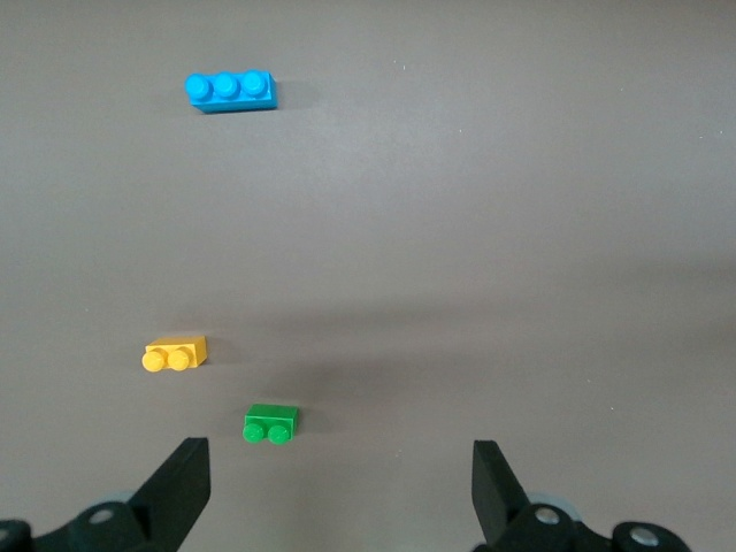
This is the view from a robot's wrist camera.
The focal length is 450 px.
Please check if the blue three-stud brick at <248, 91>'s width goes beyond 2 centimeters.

yes

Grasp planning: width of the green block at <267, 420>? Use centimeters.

Maybe 6.6 centimeters.

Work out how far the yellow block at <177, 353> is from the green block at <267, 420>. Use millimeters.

Roughly 140 millimeters.

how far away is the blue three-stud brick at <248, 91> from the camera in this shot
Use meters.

Around 0.506 meters.

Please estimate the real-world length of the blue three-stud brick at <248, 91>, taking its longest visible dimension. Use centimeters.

I'd guess 9.7 centimeters.

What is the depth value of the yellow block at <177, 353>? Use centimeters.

It's roughly 54.8 centimeters from the lens.

